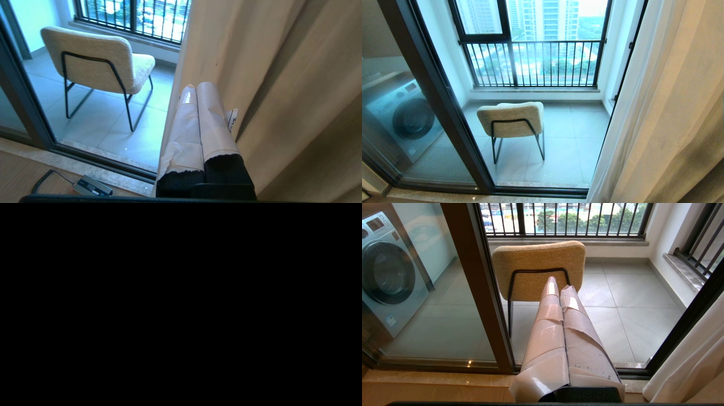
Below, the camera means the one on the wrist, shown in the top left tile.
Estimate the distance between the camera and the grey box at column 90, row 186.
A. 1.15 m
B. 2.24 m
A.
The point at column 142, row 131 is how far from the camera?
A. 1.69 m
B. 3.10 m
A.
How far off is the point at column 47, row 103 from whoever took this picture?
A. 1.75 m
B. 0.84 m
A.
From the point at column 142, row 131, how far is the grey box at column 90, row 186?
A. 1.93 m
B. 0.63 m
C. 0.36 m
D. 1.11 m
B.
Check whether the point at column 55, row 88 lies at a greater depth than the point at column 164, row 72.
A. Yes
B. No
B.
